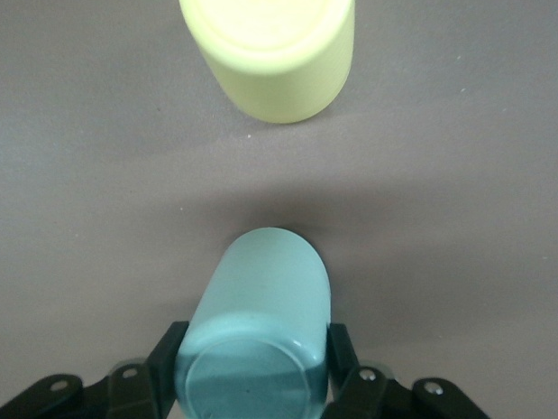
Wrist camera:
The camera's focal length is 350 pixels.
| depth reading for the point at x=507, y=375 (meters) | 0.206 |
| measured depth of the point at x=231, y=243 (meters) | 0.206 |
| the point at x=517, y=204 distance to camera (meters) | 0.189 |
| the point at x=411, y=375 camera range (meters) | 0.211 |
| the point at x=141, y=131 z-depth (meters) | 0.199 |
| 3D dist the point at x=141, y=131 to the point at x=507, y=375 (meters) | 0.261 |
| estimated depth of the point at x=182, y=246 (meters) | 0.209 |
